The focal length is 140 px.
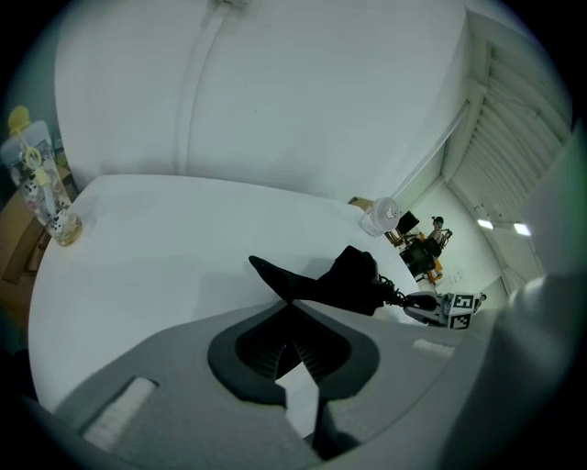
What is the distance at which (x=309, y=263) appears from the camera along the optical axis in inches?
12.66

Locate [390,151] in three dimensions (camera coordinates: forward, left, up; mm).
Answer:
(724, -670, 551)

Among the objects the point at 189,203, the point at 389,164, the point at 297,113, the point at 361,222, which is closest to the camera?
the point at 189,203

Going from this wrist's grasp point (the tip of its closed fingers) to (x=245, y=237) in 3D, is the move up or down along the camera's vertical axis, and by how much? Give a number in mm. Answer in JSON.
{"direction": "up", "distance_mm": 45}

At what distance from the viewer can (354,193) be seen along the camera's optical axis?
3.195ft

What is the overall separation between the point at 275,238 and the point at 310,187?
0.463 metres

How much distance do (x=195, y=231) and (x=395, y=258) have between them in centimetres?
77.4

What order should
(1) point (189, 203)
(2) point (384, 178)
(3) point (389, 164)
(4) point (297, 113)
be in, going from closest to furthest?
(1) point (189, 203)
(4) point (297, 113)
(3) point (389, 164)
(2) point (384, 178)

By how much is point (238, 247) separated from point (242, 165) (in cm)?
31.5

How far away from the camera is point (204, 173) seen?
1.284ft

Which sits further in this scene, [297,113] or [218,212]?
[297,113]

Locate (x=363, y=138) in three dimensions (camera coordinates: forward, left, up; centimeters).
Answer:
(54.7, -35.8, 46.2)

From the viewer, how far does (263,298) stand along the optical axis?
22.5 cm

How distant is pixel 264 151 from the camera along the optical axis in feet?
1.400

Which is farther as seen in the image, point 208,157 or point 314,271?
point 208,157

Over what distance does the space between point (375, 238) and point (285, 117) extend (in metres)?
0.610

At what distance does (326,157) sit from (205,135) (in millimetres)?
477

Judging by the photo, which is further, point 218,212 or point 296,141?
point 296,141

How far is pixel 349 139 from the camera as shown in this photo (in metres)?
0.523

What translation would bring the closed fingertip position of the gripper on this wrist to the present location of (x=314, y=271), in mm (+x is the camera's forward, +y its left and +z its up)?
(204, -49, -34)

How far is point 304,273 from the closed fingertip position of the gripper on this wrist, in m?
0.193

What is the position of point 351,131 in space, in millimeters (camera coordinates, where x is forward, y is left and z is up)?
(492, -269, 441)

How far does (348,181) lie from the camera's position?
0.800m

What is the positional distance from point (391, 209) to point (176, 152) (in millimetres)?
799

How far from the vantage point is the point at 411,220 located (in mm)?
2620

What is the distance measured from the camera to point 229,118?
0.298m

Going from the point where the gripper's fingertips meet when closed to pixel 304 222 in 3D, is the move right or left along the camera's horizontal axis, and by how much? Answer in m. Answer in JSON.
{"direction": "right", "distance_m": 0.039}
